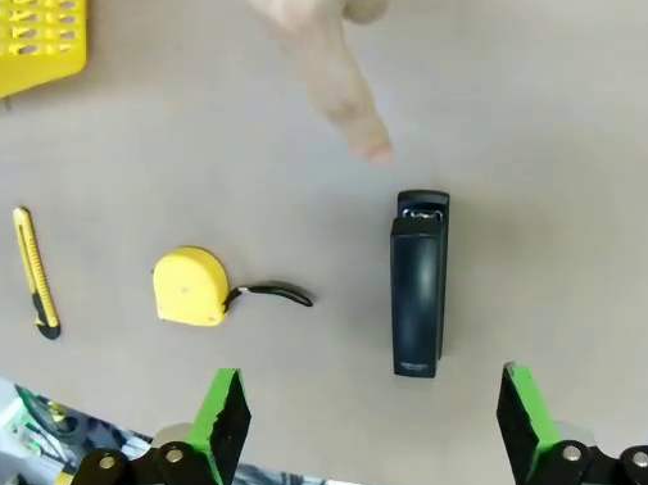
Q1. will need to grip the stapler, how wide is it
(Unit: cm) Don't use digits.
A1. Three centimetres.

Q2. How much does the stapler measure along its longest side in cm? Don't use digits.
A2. Twelve centimetres.

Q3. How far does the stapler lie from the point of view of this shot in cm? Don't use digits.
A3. Twenty-five centimetres.

